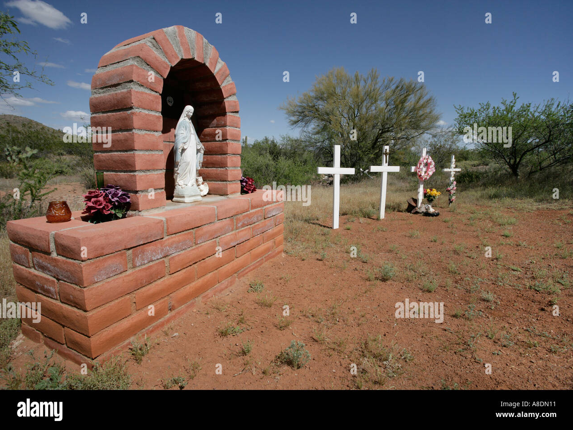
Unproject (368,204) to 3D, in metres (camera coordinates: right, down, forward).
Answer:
(2.69, -0.34, 9.04)

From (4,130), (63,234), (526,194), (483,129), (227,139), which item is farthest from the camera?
(4,130)

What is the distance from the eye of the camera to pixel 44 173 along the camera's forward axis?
5.34m

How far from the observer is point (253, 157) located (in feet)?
42.3

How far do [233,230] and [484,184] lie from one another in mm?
14155

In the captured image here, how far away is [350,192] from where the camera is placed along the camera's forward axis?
1200cm

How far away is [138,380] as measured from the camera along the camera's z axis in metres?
1.88

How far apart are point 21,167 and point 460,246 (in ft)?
34.9

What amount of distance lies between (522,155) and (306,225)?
12.3 m

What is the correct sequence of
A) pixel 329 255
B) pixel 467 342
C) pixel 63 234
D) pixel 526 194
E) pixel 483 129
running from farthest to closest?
pixel 483 129, pixel 526 194, pixel 329 255, pixel 467 342, pixel 63 234

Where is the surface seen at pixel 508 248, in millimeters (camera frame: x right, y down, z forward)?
(4073, 615, 5063)

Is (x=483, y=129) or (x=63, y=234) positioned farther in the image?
(x=483, y=129)

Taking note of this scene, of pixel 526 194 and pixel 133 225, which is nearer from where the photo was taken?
pixel 133 225

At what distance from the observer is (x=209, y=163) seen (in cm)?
404

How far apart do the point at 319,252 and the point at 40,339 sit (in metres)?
3.55

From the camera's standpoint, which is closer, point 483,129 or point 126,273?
point 126,273

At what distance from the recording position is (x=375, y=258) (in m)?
4.58

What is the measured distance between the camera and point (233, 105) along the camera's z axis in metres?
3.86

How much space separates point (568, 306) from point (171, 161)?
5.08 m

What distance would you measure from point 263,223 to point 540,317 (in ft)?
10.8

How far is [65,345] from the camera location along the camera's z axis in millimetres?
2038

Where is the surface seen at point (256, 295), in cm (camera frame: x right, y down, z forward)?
(-34, 92, 315)

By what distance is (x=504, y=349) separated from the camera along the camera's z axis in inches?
92.0
